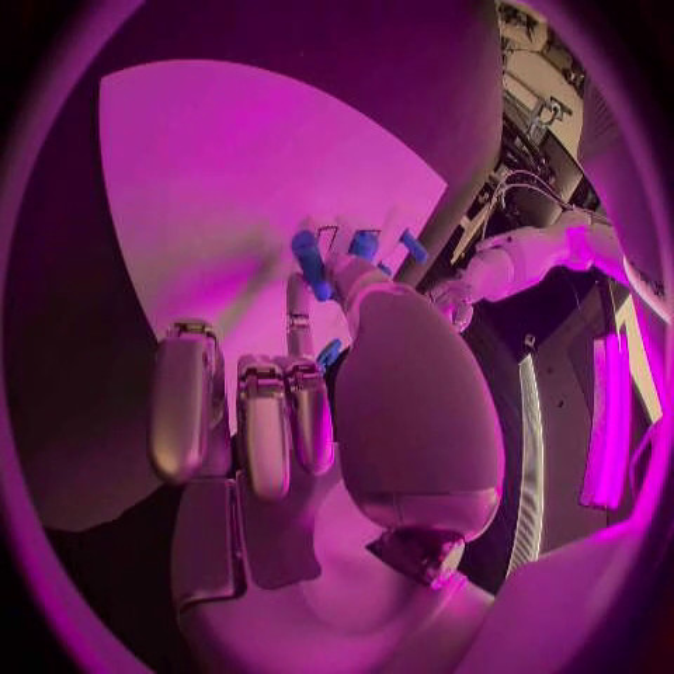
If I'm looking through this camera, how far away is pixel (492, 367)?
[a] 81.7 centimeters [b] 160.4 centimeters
b
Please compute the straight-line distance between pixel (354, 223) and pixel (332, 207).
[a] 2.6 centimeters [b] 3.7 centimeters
b
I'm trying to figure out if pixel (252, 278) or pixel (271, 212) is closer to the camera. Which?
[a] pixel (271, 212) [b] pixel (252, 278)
a
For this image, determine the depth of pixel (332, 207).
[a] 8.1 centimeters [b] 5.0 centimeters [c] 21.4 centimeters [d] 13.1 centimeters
d
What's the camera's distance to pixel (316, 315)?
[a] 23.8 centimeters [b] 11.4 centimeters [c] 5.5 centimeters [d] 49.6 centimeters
a
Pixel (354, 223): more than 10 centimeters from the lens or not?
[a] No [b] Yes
b
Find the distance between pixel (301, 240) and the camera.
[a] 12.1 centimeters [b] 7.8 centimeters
a
